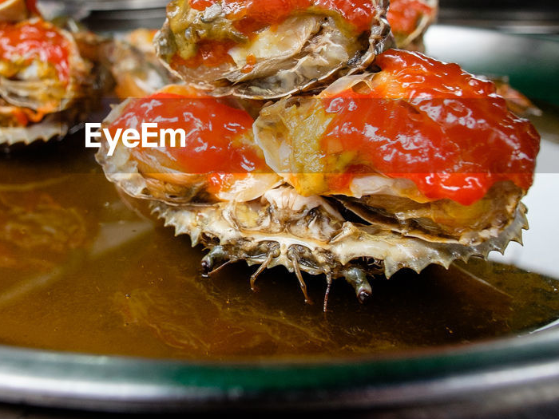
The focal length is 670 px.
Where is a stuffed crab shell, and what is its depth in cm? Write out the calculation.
Pixel: (410, 151)
Opposite edges: (258, 118), (532, 179)
Size in the image = √((532 - 258)² + (179 - 118)²) = 281 px
True size ≈ 9.0 cm
Depth = focal length · true size / size in the image = 670 · 9.0 / 281 = 21.5 cm
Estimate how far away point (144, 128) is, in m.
0.251
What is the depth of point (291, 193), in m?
0.227
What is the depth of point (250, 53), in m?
0.239
